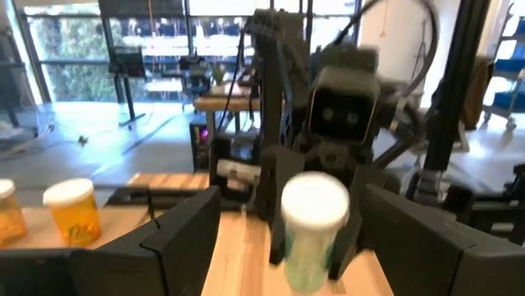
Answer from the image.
<question>Would pushing the small orange bottle seen at (13, 230) away from the white cap seen at (316, 196) send it rightward in this image?</question>
<answer>No</answer>
<question>Compared with the white cap seen at (316, 196), does the small orange bottle seen at (13, 230) need the focus ring turned more toward infinity?</question>
<answer>Yes</answer>
<question>If the white cap seen at (316, 196) and the small orange bottle seen at (13, 230) swapped places, on which side of the white cap seen at (316, 196) would the small orange bottle seen at (13, 230) then be in the image, left or right?</question>
<answer>Right</answer>
